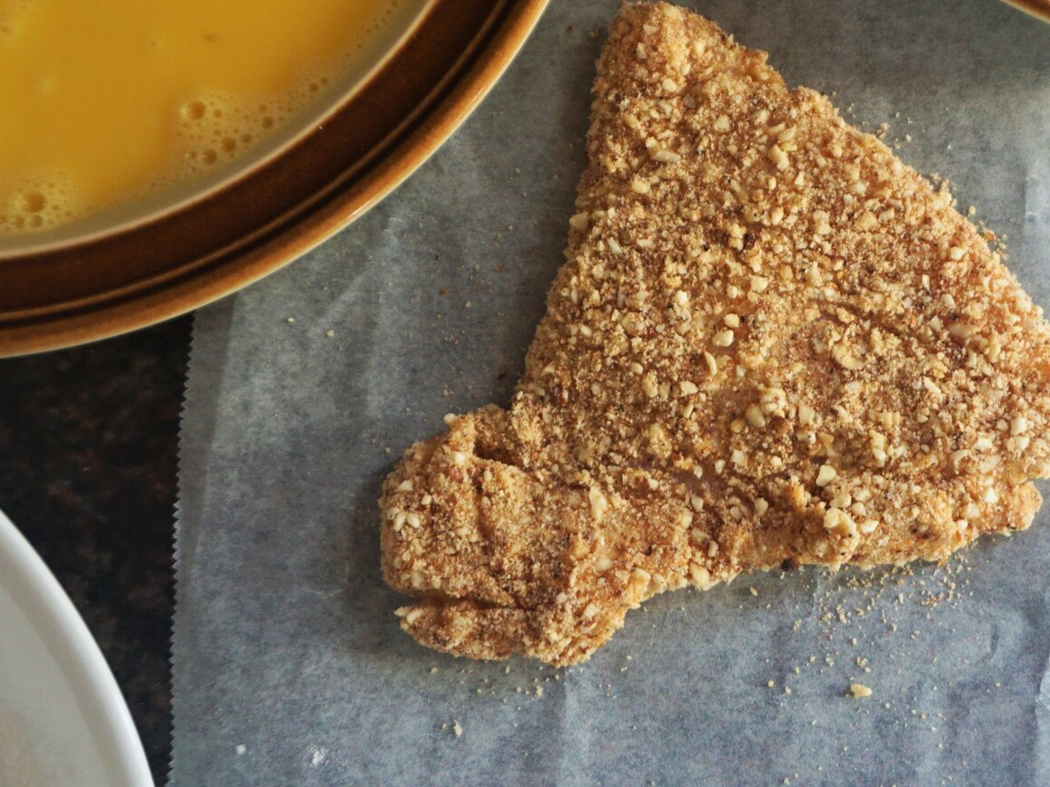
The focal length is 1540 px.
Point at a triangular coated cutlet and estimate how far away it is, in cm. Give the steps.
Position in the image: (733, 368)
Edge pixels: (402, 590), (962, 220)
Apparent size = √((962 − 402)² + (590 − 220)²) = 671 px
Real size ≈ 12.0 cm
Depth = focal length × real size ÷ apparent size = 1540 × 12.0 ÷ 671 = 27.5 cm
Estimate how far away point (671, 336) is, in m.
0.274
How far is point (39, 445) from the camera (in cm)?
27.6
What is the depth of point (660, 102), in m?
0.280
